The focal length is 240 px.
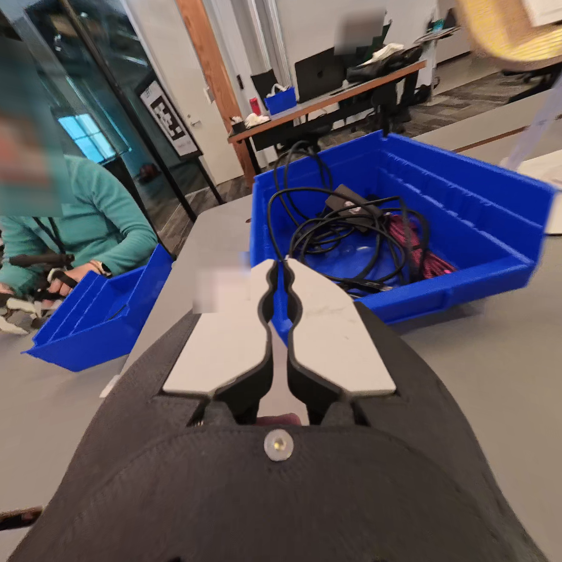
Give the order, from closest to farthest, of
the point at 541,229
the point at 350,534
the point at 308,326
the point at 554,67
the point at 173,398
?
the point at 350,534 → the point at 173,398 → the point at 308,326 → the point at 541,229 → the point at 554,67

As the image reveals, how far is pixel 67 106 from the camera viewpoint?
3441 mm

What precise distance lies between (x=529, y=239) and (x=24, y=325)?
1.153 metres

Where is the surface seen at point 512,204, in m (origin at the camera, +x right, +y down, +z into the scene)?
(0.178, -0.059, 0.181)

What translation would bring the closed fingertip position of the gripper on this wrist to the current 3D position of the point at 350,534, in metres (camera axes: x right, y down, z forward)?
(0.011, 0.051, -0.104)

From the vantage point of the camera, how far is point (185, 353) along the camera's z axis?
0.073 meters

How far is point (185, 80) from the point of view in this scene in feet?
10.300

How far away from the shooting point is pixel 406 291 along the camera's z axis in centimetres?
19.1

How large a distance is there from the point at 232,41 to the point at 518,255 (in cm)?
407.1

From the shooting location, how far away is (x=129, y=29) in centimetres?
289.3

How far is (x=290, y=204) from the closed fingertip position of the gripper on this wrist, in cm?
28.6

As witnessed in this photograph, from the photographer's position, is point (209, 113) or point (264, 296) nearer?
point (264, 296)

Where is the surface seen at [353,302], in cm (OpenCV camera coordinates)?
(2.9, 0.8, 9.4)

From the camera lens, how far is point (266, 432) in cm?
5.1

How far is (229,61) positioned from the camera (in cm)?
305.3

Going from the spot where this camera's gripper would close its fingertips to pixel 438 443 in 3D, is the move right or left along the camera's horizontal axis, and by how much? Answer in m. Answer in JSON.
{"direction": "right", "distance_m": 0.035}

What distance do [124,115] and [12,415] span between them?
16.633 ft

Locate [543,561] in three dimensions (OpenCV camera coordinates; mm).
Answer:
(45, 48, 41)

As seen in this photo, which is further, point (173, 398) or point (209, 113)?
point (209, 113)

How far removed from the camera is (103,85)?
3495mm

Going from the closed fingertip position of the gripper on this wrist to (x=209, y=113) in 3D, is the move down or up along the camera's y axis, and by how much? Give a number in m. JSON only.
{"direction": "up", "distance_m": 2.397}

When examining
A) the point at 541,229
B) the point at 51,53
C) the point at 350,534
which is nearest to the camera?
the point at 350,534

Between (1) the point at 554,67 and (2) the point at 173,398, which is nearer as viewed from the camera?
(2) the point at 173,398

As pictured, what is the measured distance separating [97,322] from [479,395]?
0.755 m

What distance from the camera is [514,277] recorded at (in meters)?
0.181

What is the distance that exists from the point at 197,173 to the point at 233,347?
5.431m

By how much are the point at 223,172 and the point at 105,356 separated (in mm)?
3962
